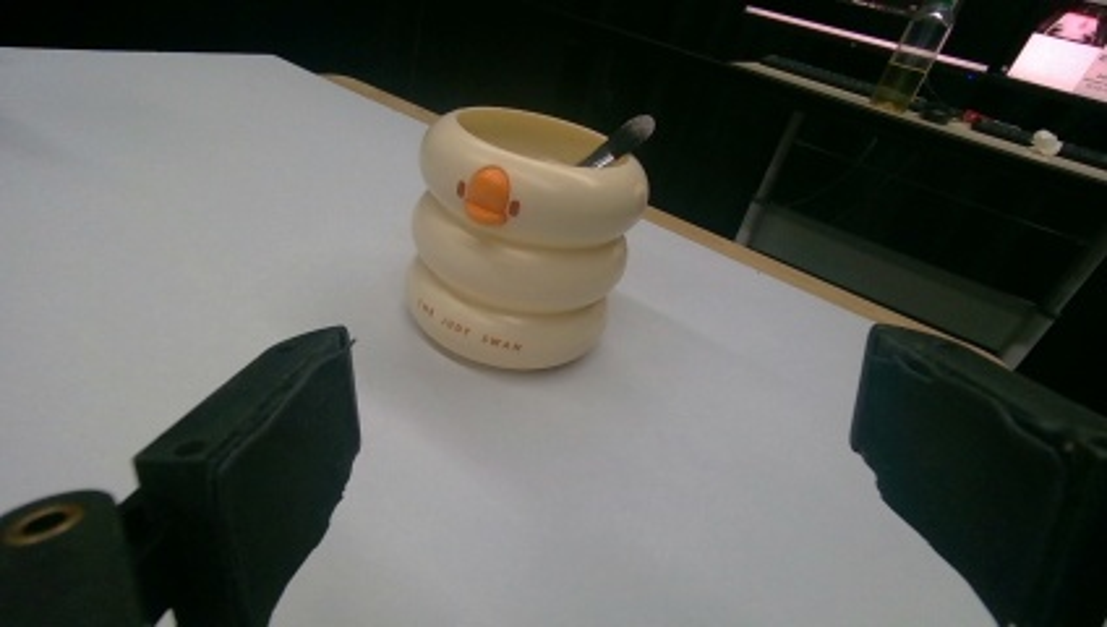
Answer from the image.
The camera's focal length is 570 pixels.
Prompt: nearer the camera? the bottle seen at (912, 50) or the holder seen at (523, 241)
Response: It looks like the holder is nearer.

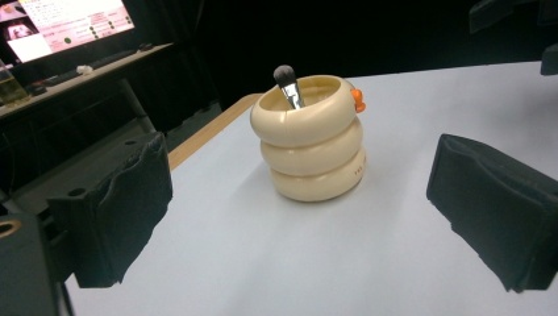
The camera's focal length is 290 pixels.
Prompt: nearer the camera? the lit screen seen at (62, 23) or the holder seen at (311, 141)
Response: It looks like the holder is nearer.

